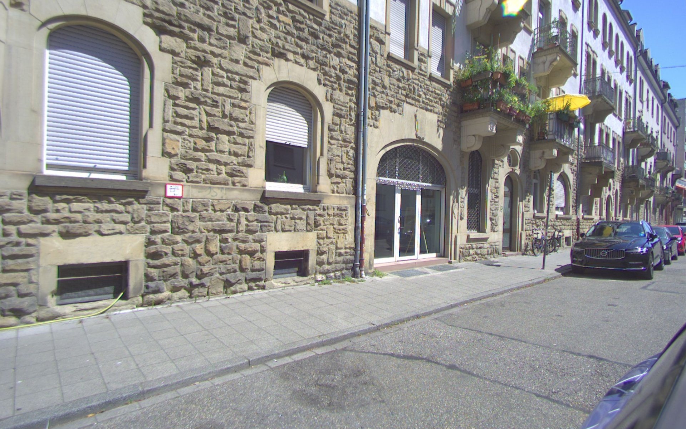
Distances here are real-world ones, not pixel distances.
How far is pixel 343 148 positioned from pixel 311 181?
1039 mm

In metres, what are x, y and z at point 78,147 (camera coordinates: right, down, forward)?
(-3.61, -0.87, 4.79)

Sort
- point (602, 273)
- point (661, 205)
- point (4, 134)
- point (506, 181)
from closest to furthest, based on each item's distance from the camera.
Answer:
1. point (4, 134)
2. point (602, 273)
3. point (506, 181)
4. point (661, 205)

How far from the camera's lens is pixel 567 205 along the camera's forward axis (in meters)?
19.0

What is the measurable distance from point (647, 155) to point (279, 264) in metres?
39.3

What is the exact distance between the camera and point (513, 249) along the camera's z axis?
1451cm

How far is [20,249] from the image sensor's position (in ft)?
13.9

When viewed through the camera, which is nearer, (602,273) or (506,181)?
(602,273)

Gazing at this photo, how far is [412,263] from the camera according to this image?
31.8 ft

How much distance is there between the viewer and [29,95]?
429 centimetres

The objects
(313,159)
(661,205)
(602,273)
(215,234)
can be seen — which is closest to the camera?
(215,234)

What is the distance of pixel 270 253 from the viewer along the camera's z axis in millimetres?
6567

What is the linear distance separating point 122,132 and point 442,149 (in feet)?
26.7

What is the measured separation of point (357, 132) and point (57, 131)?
5.38 m

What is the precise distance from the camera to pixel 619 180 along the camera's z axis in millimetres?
25604

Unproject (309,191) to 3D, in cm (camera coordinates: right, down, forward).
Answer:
(-66, -45, 704)

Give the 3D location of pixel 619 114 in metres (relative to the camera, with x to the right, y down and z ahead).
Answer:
(19.60, -6.83, 25.40)

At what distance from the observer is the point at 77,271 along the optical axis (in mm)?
4769

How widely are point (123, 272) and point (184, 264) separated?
2.68ft

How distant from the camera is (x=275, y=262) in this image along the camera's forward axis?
22.5ft

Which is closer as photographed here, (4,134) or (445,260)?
(4,134)

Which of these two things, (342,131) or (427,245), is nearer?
(342,131)

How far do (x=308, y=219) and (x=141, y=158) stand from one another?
10.2 ft
